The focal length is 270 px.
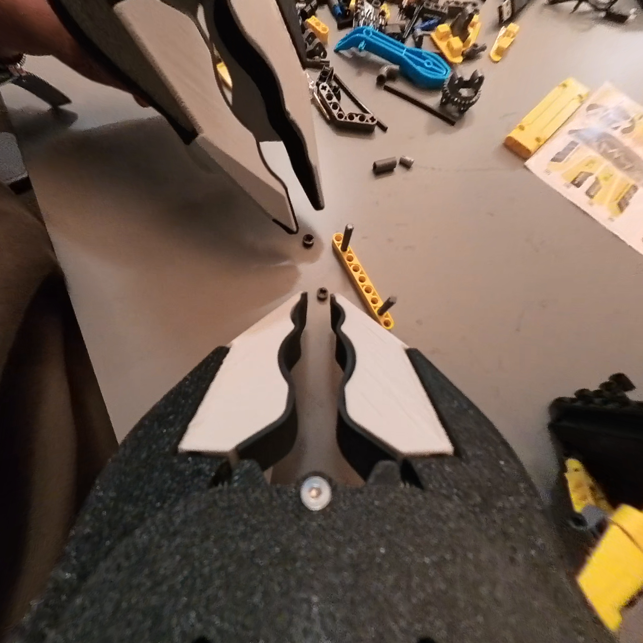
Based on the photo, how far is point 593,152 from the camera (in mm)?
215

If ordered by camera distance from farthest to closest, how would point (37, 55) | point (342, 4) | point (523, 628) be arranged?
point (342, 4) → point (37, 55) → point (523, 628)

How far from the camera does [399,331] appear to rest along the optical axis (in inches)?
6.77

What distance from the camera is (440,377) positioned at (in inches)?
3.29

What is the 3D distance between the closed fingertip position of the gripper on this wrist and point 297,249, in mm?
48

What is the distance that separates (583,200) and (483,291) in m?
0.115

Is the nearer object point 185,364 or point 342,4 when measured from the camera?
point 185,364

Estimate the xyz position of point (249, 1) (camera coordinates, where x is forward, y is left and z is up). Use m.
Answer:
(0.114, 0.030, 0.135)

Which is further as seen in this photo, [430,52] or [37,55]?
[430,52]

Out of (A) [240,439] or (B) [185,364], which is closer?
(A) [240,439]

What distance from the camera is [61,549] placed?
0.123 m

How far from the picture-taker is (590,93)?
23.1cm

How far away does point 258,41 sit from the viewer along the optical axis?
11.9cm

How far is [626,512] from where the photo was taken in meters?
0.087

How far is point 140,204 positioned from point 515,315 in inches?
10.35

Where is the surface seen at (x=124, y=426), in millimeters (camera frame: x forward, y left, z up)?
(149, 109, -58)

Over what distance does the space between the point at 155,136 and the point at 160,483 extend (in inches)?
9.34

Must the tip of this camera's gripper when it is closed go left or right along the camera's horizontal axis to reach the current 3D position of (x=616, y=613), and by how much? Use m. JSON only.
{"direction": "right", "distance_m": 0.085}

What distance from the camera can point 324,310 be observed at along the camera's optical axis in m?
0.173

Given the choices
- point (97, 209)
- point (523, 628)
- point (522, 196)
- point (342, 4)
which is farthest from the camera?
point (342, 4)

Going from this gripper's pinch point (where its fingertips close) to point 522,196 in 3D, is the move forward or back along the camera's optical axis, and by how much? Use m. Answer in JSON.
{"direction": "forward", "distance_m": 0.050}

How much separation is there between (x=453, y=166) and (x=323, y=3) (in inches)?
7.78

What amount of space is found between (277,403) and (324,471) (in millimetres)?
97

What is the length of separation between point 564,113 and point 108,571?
0.350 metres

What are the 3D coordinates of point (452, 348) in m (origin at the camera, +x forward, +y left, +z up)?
(0.171, -0.083, -0.017)

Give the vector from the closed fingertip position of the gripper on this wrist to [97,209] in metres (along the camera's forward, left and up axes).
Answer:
(0.028, 0.151, 0.061)

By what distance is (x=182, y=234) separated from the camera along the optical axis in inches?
7.09
